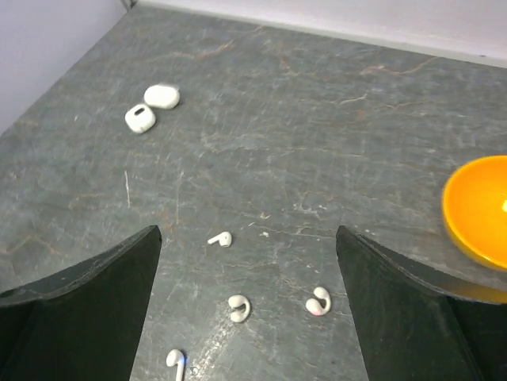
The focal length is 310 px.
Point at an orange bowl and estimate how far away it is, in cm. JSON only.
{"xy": [474, 198], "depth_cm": 30.7}
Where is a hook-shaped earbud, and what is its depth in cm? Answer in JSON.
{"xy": [314, 305], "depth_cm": 31.6}
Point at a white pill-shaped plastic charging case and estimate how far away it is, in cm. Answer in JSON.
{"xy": [161, 95], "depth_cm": 51.9}
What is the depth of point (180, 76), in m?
0.57
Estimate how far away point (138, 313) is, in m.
0.12
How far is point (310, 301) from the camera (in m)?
0.32
